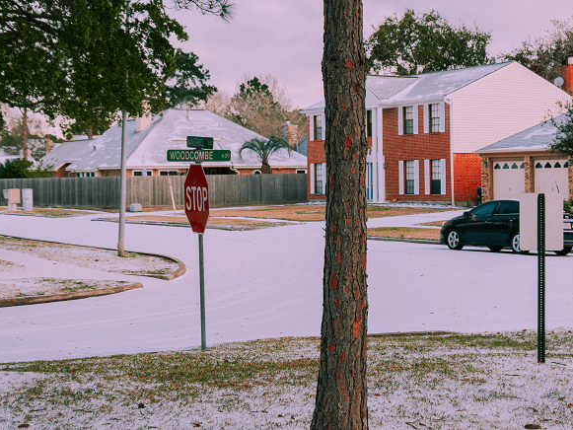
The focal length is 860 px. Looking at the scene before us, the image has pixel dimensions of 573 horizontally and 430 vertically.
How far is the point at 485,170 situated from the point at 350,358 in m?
39.7

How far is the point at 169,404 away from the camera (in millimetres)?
6245

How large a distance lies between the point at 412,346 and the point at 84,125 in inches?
541

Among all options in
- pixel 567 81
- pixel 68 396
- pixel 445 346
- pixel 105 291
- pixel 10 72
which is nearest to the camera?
pixel 68 396

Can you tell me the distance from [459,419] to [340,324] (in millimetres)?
1375

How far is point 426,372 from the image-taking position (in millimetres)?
7222

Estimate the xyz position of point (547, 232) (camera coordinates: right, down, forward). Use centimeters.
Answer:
(243, 16, 789)

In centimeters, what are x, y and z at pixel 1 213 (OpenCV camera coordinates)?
(-1689, -9, 5277)

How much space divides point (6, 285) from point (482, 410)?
42.1 ft

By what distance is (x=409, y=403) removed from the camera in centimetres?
608

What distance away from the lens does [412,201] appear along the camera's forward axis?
47492 millimetres

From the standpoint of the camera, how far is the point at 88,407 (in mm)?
6255

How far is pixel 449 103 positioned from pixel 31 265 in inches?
1158

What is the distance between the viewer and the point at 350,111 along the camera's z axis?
478 centimetres

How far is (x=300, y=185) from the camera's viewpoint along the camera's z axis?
59.4 m

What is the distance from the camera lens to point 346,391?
190 inches

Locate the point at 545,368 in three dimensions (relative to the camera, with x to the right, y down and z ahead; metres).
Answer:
(2.24, 1.33, 7.32)

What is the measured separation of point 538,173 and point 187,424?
124 feet

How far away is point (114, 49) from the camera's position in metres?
20.1

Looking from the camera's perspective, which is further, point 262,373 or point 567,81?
point 567,81

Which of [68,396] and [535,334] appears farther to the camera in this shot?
[535,334]

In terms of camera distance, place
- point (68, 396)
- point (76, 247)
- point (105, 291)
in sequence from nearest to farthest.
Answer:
point (68, 396)
point (105, 291)
point (76, 247)

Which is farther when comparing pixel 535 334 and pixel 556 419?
pixel 535 334
